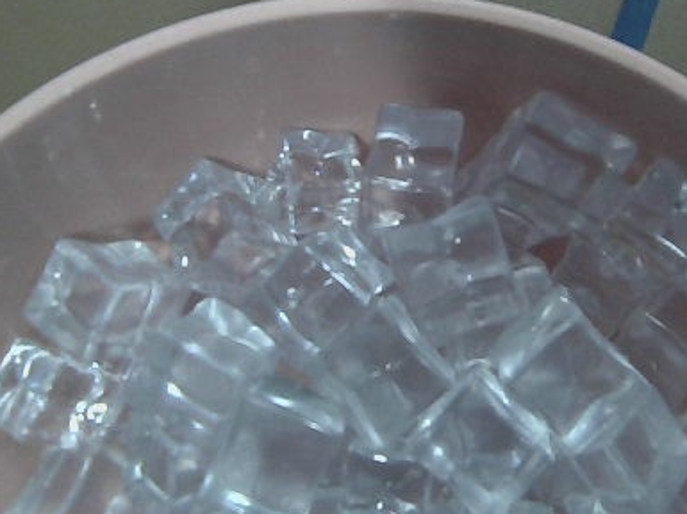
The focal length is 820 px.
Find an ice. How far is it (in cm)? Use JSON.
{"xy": [413, 161], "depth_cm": 18.6}
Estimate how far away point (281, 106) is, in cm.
17.3
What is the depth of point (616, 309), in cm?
18.1
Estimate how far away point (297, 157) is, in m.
0.188
